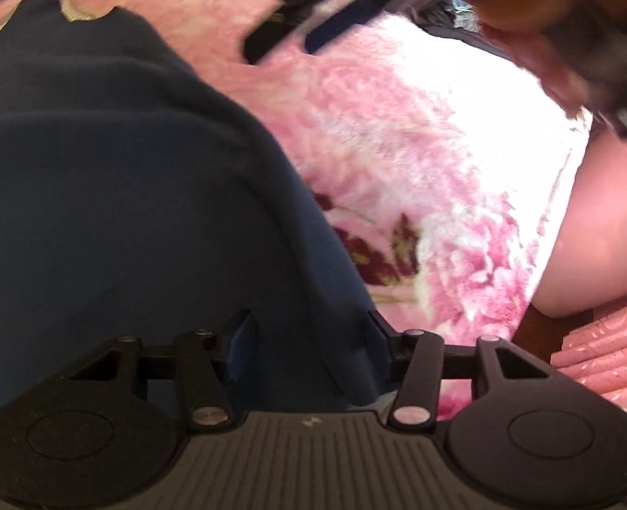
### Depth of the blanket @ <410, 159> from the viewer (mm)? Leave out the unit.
249

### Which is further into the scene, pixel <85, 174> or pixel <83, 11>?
pixel <83, 11>

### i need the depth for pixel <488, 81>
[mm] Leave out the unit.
331

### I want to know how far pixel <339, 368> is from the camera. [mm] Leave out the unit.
159

